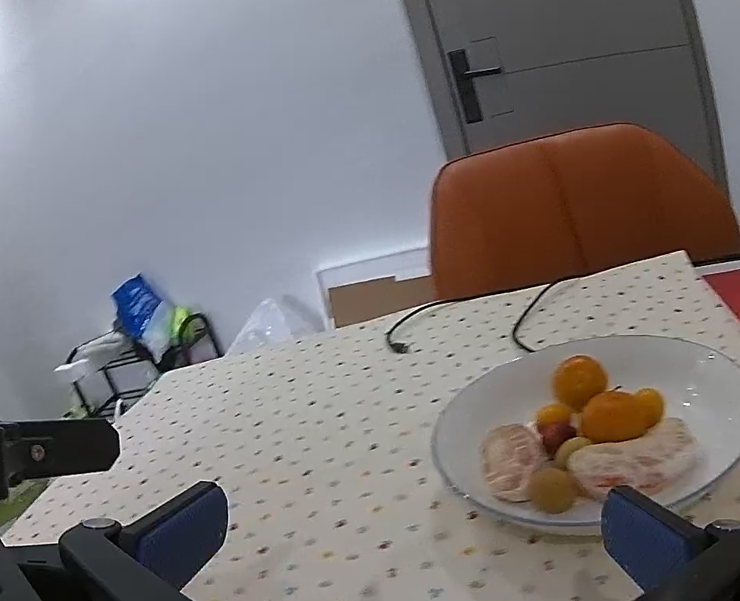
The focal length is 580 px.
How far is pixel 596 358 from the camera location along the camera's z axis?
0.414 meters

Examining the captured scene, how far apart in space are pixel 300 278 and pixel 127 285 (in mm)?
648

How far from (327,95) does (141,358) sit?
46.80 inches

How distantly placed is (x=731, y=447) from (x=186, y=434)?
503 millimetres

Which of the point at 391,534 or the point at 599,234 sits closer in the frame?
the point at 391,534

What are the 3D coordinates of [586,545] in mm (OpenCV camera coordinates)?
(115, 131, 280)

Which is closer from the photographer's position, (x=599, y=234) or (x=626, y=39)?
(x=599, y=234)

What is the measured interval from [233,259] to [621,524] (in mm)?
2048

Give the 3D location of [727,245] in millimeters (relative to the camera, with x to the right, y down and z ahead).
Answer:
(515, -90, 738)

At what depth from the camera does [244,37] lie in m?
1.796

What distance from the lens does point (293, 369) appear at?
65.5 centimetres

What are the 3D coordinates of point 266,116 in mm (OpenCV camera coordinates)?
(-349, -616, 1878)

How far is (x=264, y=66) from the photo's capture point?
5.968 ft

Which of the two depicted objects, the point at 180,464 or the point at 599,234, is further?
the point at 599,234

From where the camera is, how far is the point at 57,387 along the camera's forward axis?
2.482 m

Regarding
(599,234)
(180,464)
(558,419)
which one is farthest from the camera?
(599,234)

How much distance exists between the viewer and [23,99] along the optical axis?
6.638 ft

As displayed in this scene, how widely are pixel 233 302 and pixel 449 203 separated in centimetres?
148.7

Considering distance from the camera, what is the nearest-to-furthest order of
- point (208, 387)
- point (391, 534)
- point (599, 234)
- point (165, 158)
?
point (391, 534), point (208, 387), point (599, 234), point (165, 158)

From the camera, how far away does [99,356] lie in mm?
2097

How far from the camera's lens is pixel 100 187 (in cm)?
208.3

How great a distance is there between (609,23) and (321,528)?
1.729 metres

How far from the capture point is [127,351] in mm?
2133
